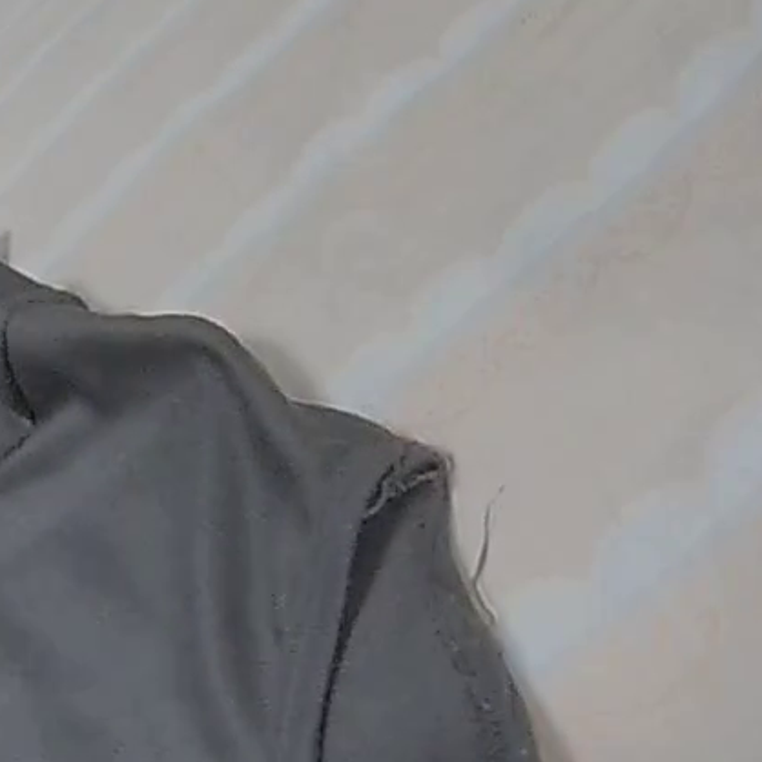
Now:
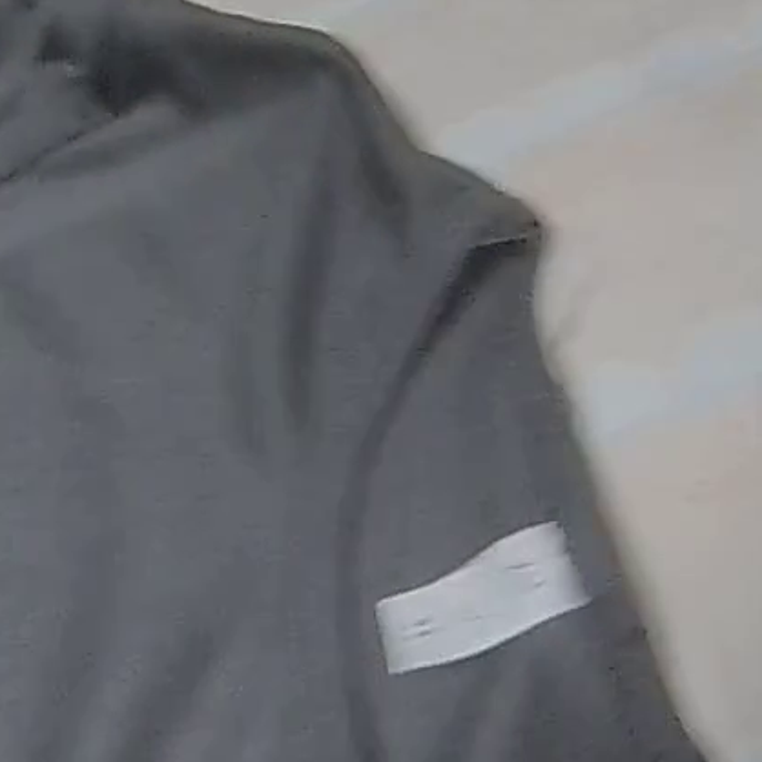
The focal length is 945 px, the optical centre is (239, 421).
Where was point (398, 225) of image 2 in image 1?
[299, 501]
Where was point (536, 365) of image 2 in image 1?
[460, 608]
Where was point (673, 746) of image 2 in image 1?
out of view
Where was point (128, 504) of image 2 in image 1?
out of view
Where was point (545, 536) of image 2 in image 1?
out of view
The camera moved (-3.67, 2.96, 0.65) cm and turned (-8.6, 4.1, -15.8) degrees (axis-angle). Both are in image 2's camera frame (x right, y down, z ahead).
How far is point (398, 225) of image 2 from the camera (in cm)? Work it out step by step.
In image 1: (299, 501)
Lens distortion: small
Without the rotation = (299, 501) rotated by (8.6, -4.1, 15.8) degrees = (227, 365)
Shift in x = 227 - 398 = -171 px
Pixels from centre = 227 - 239 = -12 px
Depth = (focal length × move right - pixels from centre × move ahead) / shift = (945 × (-3.67) - (-12) × 0.65) / (-171) = (-3468.15 - (-7.8)) / (-171) = -3460.35 / (-171) = 20.2 cm
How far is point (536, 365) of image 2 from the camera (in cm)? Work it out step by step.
In image 1: (460, 608)
Lens distortion: small
Without the rotation = (460, 608) rotated by (8.6, -4.1, 15.8) degrees = (349, 506)
Shift in x = 349 - 536 = -187 px
Pixels from centre = 349 - 239 = 110 px
Depth = (focal length × move right - pixels from centre × move ahead) / shift = (945 × (-3.67) - 110 × 0.65) / (-187) = (-3468.15 - 71.5) / (-187) = -3539.65 / (-187) = 18.9 cm
